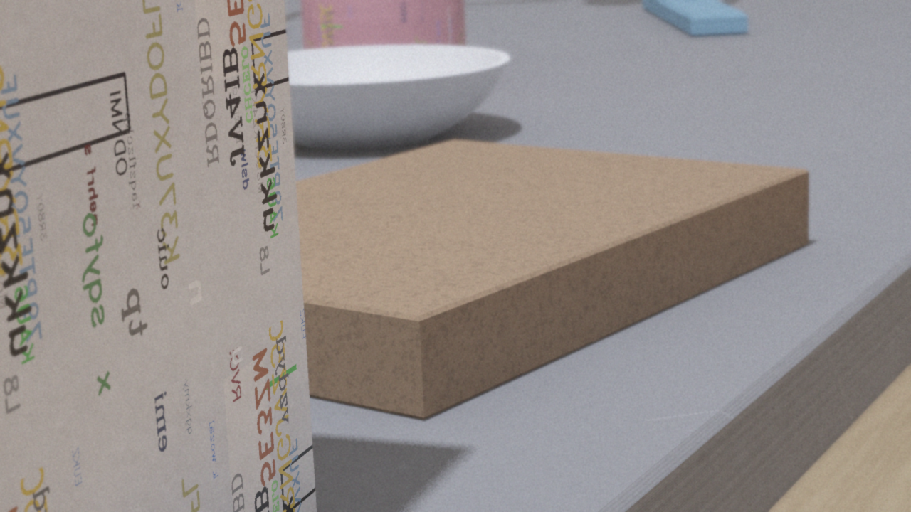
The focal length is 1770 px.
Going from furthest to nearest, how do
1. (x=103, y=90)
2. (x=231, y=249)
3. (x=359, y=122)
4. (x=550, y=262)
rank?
1. (x=359, y=122)
2. (x=550, y=262)
3. (x=231, y=249)
4. (x=103, y=90)

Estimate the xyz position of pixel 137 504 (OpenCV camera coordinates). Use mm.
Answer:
(-41, 32, 228)

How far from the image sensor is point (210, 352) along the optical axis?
24.5 centimetres

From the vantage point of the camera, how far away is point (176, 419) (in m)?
0.237

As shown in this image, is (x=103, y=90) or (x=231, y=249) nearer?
(x=103, y=90)

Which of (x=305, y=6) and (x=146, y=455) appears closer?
(x=146, y=455)

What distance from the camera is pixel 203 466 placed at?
0.245 m

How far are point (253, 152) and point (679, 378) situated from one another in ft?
0.423

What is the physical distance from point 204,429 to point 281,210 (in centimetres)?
3.8

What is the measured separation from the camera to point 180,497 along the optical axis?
9.39 inches

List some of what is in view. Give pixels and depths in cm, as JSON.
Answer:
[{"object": "box", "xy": [514, 259], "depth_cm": 37.0}]

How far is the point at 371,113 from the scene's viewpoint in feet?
1.987

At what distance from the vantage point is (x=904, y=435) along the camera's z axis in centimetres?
242.1

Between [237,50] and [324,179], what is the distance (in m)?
0.218

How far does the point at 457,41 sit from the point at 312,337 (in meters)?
0.447

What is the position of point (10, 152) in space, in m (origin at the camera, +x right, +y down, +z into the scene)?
(-0.050, -0.012, 0.198)

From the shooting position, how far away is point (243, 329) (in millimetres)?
254

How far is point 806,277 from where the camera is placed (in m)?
0.427
